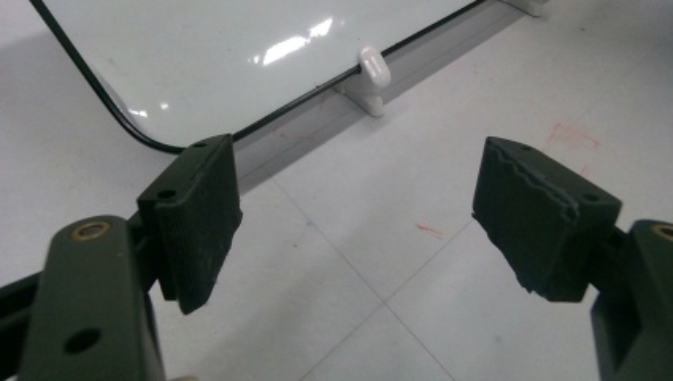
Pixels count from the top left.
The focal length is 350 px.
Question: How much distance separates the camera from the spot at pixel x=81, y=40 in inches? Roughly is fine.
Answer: 5

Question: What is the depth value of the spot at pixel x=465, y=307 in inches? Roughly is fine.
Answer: 6

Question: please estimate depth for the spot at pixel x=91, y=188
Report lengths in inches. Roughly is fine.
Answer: 7

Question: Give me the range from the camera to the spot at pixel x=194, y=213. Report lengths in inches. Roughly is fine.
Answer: 3

